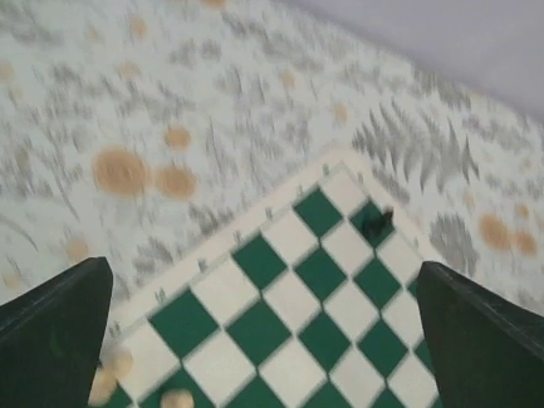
If you measured from the camera, would the board at <292, 323> or the spot at pixel <436, 196> be closer? Return JSON.
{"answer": "board at <292, 323>"}

Report the depth value at the spot at pixel <224, 249>. I need it in centimeters. Return JSON.
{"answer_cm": 38.7}

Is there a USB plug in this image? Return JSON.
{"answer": false}

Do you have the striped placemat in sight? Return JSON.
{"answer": false}

